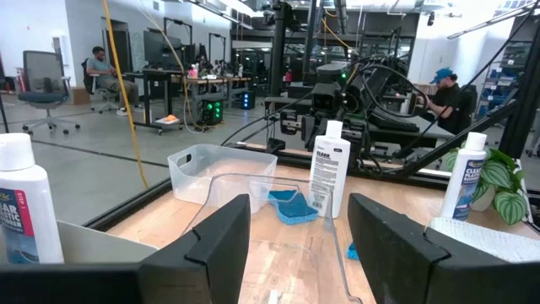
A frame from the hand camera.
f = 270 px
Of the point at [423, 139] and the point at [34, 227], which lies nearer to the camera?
The point at [34, 227] is nearer the lens.
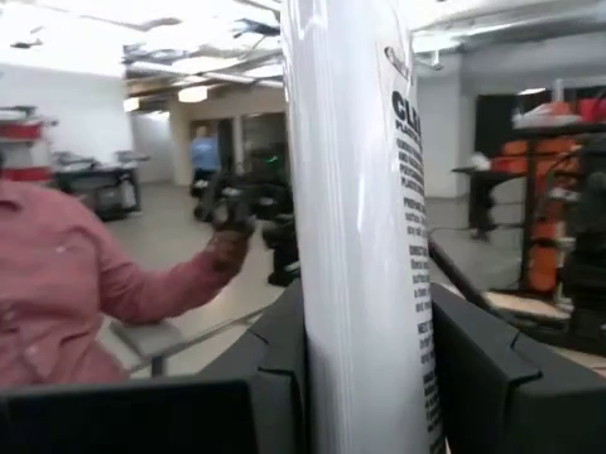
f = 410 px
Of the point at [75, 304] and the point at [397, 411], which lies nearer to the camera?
The point at [397, 411] is nearer the lens.
